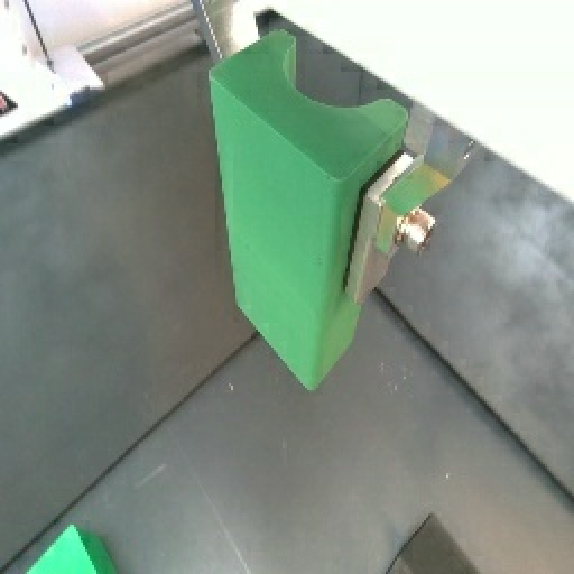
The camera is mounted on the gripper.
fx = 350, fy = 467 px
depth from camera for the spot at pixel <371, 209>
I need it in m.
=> Around 0.11 meters.
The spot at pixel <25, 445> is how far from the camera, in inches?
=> Its depth is about 11 inches.
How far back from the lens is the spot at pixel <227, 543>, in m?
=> Around 0.30 meters.
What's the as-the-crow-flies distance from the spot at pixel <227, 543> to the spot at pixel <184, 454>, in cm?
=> Looks like 7 centimeters.
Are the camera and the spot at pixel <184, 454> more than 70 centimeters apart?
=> no
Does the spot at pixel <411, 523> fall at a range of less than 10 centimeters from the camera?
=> no
